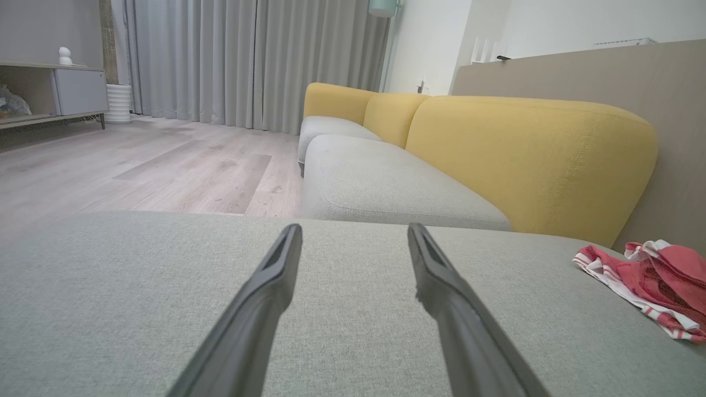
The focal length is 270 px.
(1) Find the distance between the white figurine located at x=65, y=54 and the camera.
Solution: Its depth is about 192.8 cm.
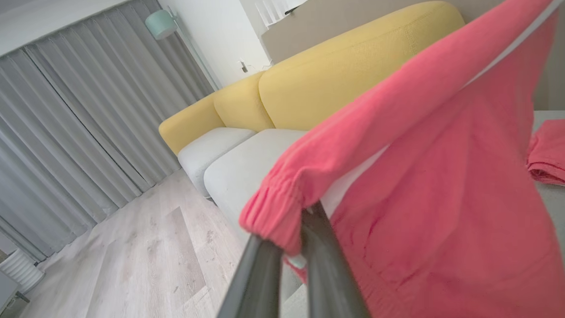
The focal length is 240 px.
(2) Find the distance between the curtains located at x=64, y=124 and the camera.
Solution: Its depth is about 275.5 cm.
